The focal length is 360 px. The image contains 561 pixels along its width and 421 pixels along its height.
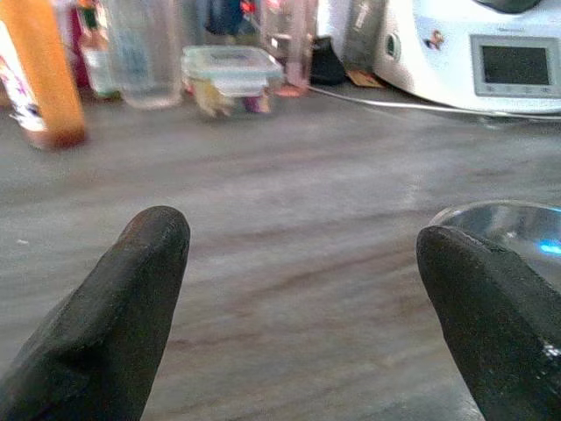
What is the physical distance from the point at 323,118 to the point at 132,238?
1.244ft

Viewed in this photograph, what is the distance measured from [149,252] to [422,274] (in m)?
0.07

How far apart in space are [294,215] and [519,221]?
0.471 ft

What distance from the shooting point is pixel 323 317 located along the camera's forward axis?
0.590 ft

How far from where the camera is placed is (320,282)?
0.20 meters

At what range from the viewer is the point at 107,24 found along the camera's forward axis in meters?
0.40

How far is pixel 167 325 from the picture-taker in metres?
0.08

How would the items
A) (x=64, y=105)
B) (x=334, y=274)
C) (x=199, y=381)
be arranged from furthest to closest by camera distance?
1. (x=64, y=105)
2. (x=334, y=274)
3. (x=199, y=381)

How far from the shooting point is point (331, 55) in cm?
56.6

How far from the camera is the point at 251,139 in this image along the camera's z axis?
369 mm

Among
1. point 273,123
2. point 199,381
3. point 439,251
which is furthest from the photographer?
point 273,123

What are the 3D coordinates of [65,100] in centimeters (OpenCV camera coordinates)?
(-19.2, -9.7, 31.1)

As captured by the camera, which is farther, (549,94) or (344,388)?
(549,94)

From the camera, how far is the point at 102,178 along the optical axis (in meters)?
0.29

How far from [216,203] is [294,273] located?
0.09 m

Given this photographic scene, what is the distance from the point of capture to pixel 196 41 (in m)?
0.56

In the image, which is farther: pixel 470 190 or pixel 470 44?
pixel 470 44

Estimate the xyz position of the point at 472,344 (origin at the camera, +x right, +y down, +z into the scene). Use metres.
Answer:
(0.040, 0.028, 0.074)

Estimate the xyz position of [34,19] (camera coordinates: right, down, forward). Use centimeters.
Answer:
(-19.1, -14.7, 27.2)

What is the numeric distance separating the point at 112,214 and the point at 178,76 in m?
0.27

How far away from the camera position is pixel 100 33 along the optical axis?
1.344 feet

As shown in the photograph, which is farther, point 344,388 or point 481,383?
point 344,388

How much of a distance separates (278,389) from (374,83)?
1.737ft
